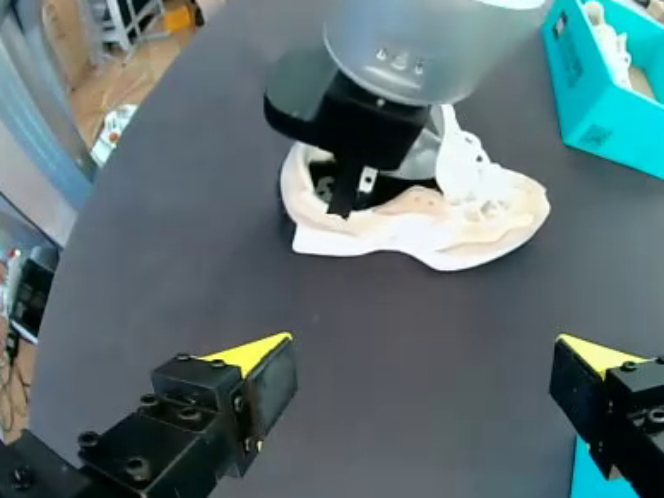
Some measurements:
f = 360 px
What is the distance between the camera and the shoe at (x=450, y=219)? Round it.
0.32 meters
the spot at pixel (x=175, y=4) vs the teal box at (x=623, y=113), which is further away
the spot at pixel (x=175, y=4)
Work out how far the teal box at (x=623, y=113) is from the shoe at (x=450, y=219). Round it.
0.32 meters
